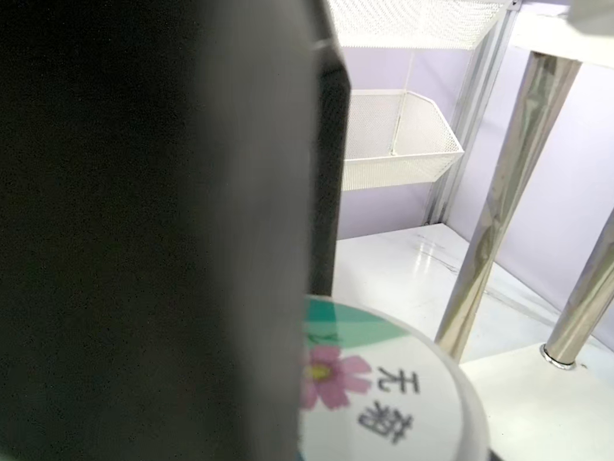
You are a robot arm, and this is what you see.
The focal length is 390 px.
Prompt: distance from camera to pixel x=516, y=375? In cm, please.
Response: 40.2

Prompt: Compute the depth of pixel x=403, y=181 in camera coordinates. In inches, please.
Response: 22.1

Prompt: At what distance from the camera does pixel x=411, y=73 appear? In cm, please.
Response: 64.8

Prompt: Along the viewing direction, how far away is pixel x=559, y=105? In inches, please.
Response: 9.1

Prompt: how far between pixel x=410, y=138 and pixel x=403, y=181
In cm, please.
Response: 9.1

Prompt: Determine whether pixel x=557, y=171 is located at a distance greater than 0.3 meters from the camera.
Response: Yes

